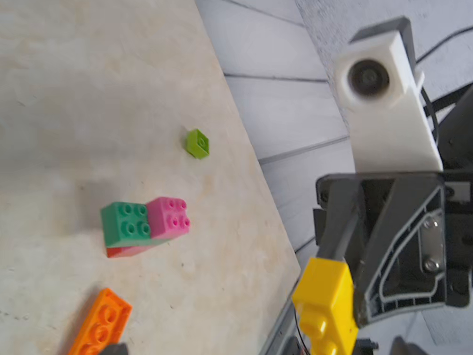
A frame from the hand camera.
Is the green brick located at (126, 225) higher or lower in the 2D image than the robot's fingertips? In the 2D image, the green brick located at (126, 225) appears higher than the robot's fingertips.
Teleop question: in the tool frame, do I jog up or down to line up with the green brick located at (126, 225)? To aim directly at the green brick located at (126, 225), the end effector must shift, in its own frame, down.
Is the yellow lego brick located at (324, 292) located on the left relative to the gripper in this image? no
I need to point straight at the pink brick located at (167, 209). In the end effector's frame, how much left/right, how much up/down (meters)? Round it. The alignment correction needed for the pink brick located at (167, 209) in gripper coordinates is 0.08 m left and 0.07 m down.
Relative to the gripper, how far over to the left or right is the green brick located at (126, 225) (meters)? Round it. Looks like 0.11 m left.
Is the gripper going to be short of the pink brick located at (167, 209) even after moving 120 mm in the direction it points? yes
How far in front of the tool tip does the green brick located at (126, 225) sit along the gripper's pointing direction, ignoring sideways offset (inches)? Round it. Approximately 6 in.
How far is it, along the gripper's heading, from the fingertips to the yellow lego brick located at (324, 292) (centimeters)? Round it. The yellow lego brick located at (324, 292) is 3 cm ahead.
